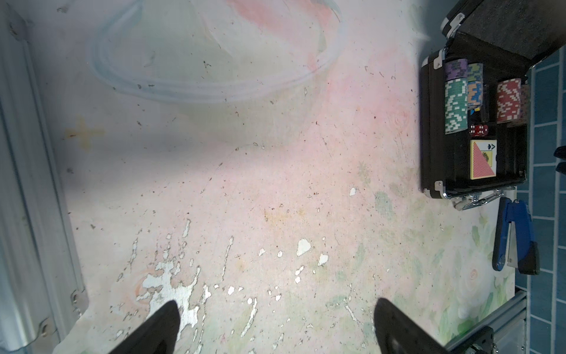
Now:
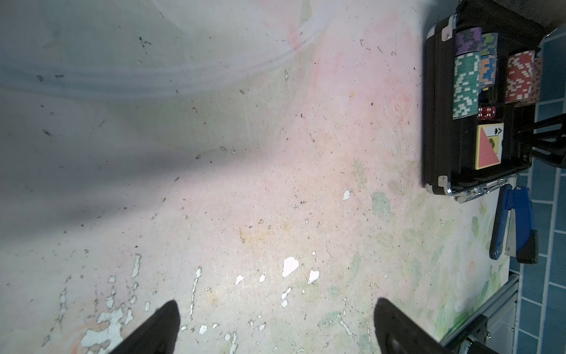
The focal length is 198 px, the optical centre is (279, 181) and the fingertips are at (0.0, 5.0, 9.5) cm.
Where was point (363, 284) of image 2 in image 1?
[367, 274]
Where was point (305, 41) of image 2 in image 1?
[321, 66]
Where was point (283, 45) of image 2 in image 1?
[304, 69]
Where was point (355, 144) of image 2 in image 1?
[360, 149]
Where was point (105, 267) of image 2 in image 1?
[165, 226]
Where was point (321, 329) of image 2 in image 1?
[329, 310]
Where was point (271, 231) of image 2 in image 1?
[289, 214]
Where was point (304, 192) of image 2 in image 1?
[317, 185]
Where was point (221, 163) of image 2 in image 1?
[253, 155]
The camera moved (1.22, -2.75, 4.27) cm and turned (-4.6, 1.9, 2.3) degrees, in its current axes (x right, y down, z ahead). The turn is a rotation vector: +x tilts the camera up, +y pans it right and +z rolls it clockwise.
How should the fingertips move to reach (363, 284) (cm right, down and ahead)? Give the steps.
Same point in image 1: (367, 274)
Lens distortion: small
Corrected for the turn = (367, 274) rotated by (4.6, -1.9, -2.3) degrees = (360, 251)
Shift in y = 251 − 284 = -33 px
Pixels from centre = 251 − 181 = 70 px
Depth = (focal length × move down − pixels from centre × move ahead) ÷ shift = (198 × (-2.75) − 70 × 4.27) ÷ (-33) = (-544.5 − 298.9) ÷ (-33) = -843.4 ÷ (-33) = 25.6 cm
Right of the camera ≈ 10.8 cm
Down from the camera ≈ 12.3 cm
From the fingertips = (right, down, depth) − fingertips = (10.8, 12.3, 25.6) − (0.0, 5.0, 9.5) = (10.8, 7.3, 16.1) cm
Is that point where the fingertips would close? no
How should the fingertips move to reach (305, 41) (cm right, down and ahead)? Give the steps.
Same point in image 1: (321, 66)
Lens distortion: small
Corrected for the turn = (321, 66) rotated by (4.6, -1.9, -2.3) degrees = (311, 43)
Shift in x = 311 − 305 = 6 px, too small to triangulate
Depth ≈ 18.7 cm
Right of the camera ≈ 2.5 cm
Down from the camera ≈ -12.4 cm
From the fingertips = (right, down, depth) − fingertips = (2.5, -12.4, 18.7) − (0.0, 5.0, 9.5) = (2.5, -17.4, 9.2) cm
Is that point where the fingertips would close? no
